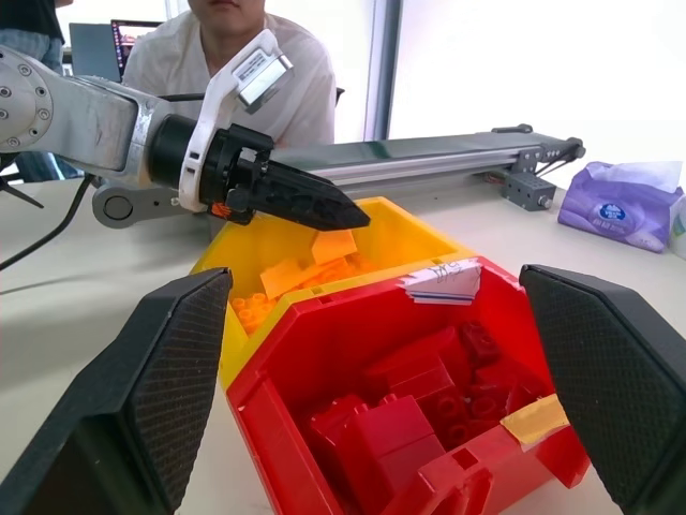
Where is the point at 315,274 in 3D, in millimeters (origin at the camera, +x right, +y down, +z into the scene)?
(-16, 12, 311)

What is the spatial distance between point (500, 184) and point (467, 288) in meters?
0.482

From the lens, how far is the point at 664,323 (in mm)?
68

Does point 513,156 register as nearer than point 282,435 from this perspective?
No

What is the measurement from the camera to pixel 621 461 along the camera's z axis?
6.8cm

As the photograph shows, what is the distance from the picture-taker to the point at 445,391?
20.3 cm

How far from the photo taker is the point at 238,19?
0.777 m

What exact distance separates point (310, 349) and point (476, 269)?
0.386 feet

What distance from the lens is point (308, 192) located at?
0.276 m

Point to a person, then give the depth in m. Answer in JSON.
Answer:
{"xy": [311, 91], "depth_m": 0.880}

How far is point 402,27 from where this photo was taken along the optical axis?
1.301 metres

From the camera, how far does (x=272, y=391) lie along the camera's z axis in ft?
0.631

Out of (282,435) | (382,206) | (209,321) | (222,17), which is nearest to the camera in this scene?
(209,321)

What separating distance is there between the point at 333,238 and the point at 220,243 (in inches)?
3.22

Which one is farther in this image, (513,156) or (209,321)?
(513,156)

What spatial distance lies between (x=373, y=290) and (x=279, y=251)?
4.43 inches

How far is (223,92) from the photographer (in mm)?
256

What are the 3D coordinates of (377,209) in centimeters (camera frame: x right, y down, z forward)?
(3.3, -4.0, 35.5)

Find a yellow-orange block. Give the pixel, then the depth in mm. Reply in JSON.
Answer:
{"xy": [334, 245], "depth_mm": 315}
